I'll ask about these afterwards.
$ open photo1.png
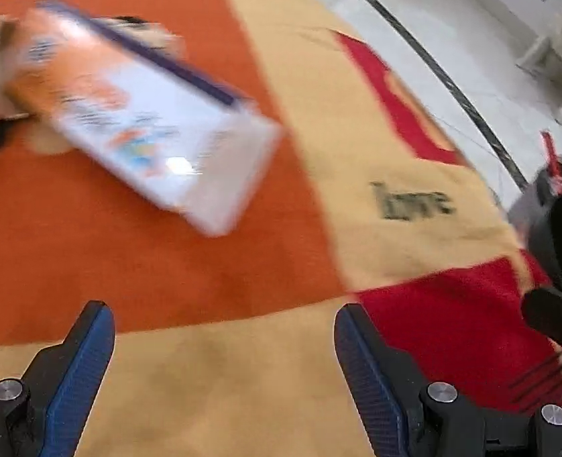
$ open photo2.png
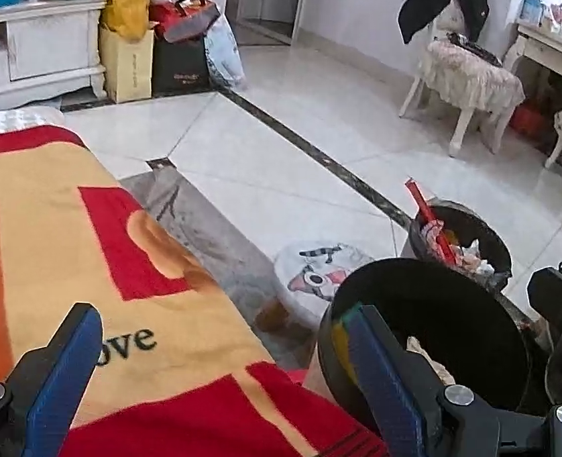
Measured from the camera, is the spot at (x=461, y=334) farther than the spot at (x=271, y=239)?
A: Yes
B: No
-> B
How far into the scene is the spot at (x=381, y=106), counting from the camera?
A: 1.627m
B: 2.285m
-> B
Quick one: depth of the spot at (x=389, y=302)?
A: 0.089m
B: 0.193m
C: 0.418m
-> C
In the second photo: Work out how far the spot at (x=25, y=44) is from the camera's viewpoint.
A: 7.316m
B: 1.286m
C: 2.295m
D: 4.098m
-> B
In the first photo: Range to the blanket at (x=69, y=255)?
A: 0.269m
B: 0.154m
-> B
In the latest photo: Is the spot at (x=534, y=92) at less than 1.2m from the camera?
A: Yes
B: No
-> B
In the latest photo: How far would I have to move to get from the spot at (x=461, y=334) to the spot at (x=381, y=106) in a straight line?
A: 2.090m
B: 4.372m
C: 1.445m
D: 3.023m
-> A
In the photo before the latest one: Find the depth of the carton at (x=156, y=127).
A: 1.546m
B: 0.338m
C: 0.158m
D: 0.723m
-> C
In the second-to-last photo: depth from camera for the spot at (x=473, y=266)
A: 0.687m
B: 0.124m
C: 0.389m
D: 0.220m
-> D
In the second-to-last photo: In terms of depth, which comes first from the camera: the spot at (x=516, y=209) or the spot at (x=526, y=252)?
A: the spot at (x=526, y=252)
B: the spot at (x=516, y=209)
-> A
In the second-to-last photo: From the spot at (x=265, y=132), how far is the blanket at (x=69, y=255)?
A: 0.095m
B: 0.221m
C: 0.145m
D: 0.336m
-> A
